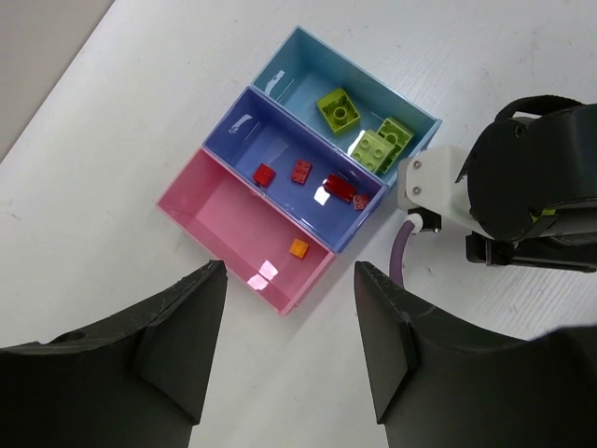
the point at (544, 222) camera distance (cm) = 16
sensor-to-point at (254, 330) distance (cm) = 40
the point at (419, 251) depth value (cm) = 38
the point at (37, 331) distance from lens (cm) = 44
the point at (463, 343) depth (cm) = 6
